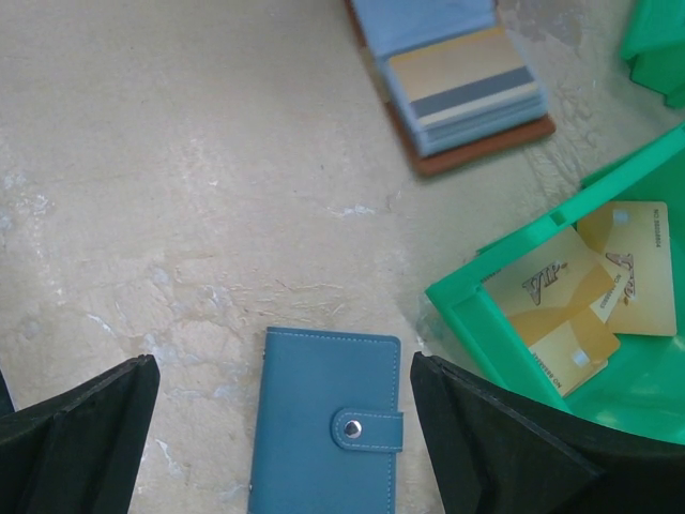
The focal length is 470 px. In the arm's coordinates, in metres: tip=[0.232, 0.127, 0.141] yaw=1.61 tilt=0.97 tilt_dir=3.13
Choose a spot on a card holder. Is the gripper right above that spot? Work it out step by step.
Card holder: pixel (328, 434)
Where the gripper would land: (273, 340)
Gap right in the picture ≈ 0.030 m
Gap up in the picture ≈ -0.050 m
Picture right, in the arm's axes = (cos(yaw), sin(yaw)) = (cos(1.61), sin(1.61)) = (-0.039, 0.999)
Picture up, in the arm's axes = (-sin(yaw), cos(yaw)) = (-0.999, -0.039)
Move = gap right × picture right + gap up × picture up = 0.030 × (-0.039, 0.999) + (-0.050) × (-0.999, -0.039) = (0.049, 0.032) m
Target = tip + move = (0.232, 0.127) + (0.049, 0.032) = (0.281, 0.159) m
Distance to move = √(0.049² + 0.032²) = 0.059 m
Lined up (within 0.02 m)? 0.059 ≥ 0.02, so no
